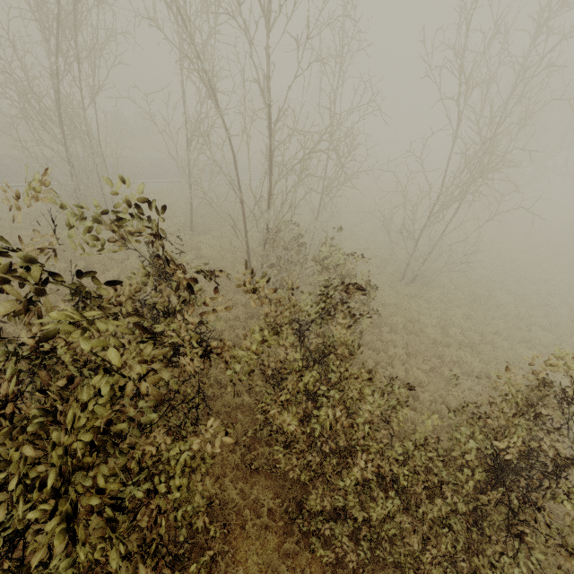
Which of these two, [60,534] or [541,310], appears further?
[541,310]

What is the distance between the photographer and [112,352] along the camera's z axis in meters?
1.50

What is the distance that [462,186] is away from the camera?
1138 cm

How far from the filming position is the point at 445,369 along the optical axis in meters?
9.77

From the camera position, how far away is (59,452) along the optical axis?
1923 mm

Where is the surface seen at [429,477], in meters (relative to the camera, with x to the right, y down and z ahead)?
(2.07, 2.78, 4.18)

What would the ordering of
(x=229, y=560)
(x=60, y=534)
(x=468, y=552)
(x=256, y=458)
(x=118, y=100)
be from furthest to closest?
(x=118, y=100) > (x=256, y=458) > (x=229, y=560) > (x=468, y=552) > (x=60, y=534)

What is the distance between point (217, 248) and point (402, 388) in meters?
11.9

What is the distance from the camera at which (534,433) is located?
3.94m

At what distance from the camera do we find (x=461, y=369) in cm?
1030

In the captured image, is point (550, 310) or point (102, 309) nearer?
point (102, 309)

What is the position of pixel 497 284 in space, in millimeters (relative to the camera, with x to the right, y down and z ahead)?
(11055, -118, 15086)

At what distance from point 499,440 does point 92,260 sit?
44.0 ft

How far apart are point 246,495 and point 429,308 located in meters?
10.7

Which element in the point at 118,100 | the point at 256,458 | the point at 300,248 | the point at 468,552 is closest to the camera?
the point at 468,552

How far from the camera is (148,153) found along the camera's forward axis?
27922mm

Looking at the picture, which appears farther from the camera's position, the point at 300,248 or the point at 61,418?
the point at 300,248

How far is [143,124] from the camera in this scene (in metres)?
32.4

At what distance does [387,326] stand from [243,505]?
797cm
